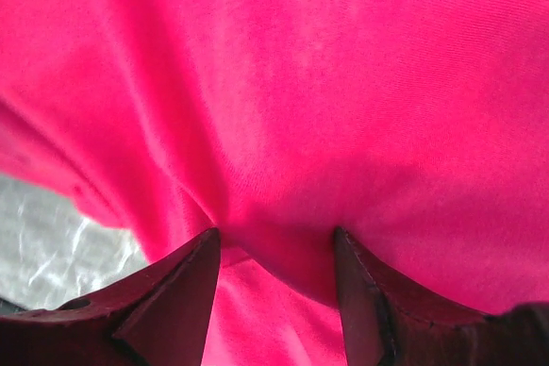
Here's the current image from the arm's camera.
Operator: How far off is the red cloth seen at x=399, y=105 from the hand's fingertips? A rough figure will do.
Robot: 7 centimetres
